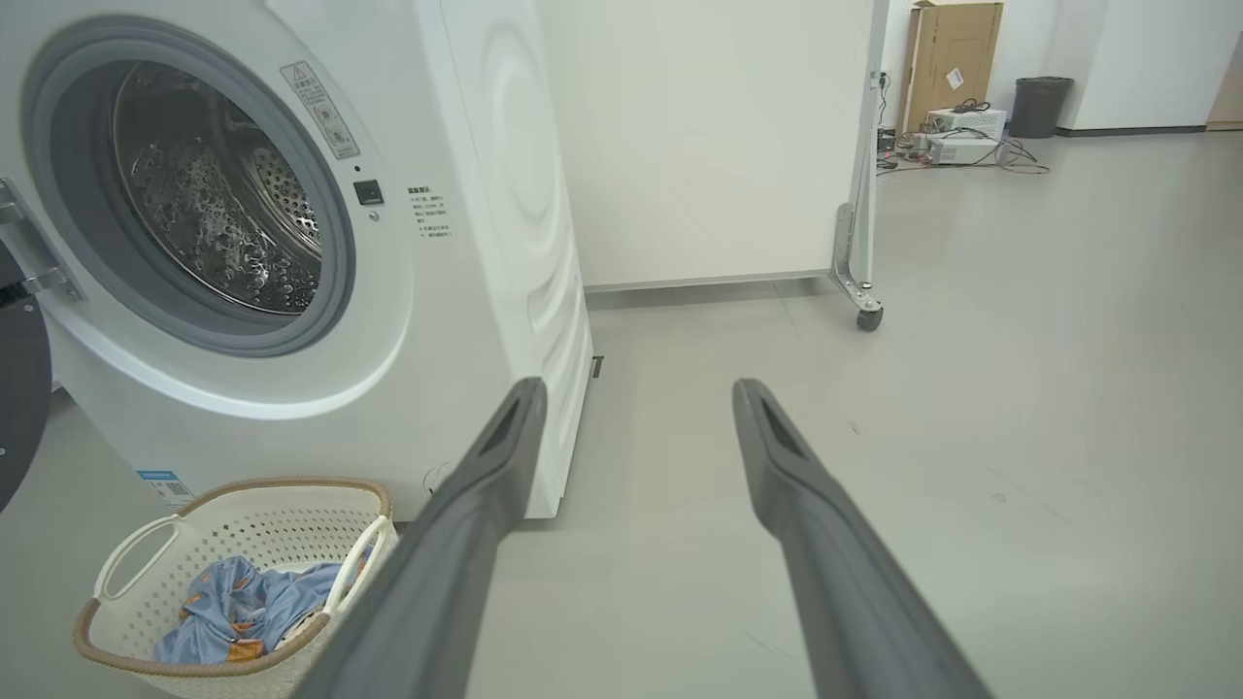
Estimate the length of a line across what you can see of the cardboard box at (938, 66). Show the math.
Actual size: about 46.2 cm
Endpoints: (905, 62), (990, 74)
Apparent size = sqrt((990 - 905)^2 + (74 - 62)^2) = 86 px
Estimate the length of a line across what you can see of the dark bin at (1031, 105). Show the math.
Actual size: about 21.7 cm
Endpoints: (1013, 103), (1060, 110)
Apparent size = sqrt((1060 - 1013)^2 + (110 - 103)^2) = 48 px
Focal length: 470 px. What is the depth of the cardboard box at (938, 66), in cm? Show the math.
Distance from the camera = focal length * actual size / apparent size = 470 * 46.2 / 86 = 252.5 cm
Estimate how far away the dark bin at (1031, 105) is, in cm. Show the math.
Distance from the camera = focal length * actual size / apparent size = 470 * 21.7 / 48 = 212.5 cm
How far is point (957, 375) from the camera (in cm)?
85.3
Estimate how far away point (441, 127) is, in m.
0.39
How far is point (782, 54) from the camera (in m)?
0.89
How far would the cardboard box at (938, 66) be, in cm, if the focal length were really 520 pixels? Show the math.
Distance from the camera = focal length * actual size / apparent size = 520 * 46.2 / 86 = 279.3 cm
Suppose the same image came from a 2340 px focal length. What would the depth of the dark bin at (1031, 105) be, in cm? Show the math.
Distance from the camera = focal length * actual size / apparent size = 2340 * 21.7 / 48 = 1057.9 cm
